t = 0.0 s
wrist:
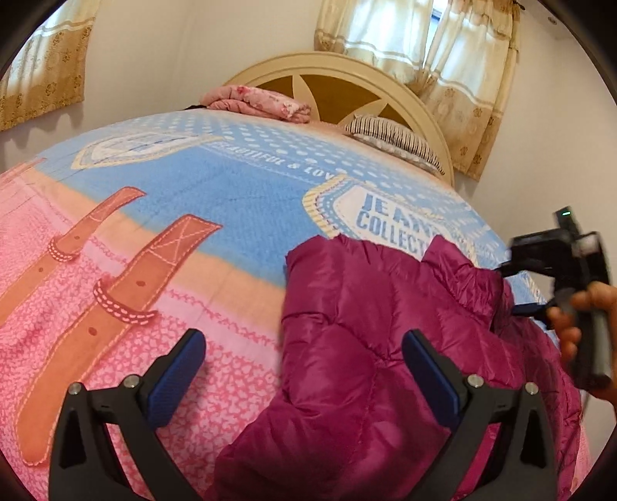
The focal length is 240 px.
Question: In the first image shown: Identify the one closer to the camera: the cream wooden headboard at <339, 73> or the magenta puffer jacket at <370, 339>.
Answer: the magenta puffer jacket

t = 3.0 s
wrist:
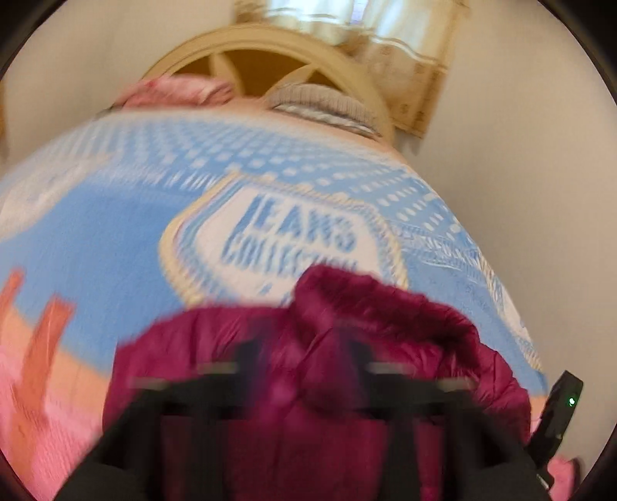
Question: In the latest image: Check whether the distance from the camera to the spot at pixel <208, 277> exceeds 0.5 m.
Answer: no

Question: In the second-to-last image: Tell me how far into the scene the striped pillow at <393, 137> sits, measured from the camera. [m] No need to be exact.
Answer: approximately 1.11 m

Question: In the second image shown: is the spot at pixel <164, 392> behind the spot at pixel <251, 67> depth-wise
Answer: no

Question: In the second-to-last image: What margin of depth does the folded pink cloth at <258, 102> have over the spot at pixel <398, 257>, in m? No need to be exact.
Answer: approximately 0.72 m

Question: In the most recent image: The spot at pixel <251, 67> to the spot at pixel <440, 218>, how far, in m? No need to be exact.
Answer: approximately 1.36 m

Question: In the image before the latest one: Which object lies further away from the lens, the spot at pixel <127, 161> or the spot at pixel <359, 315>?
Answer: the spot at pixel <127, 161>

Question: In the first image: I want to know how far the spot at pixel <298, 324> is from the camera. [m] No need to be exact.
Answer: approximately 0.13 m

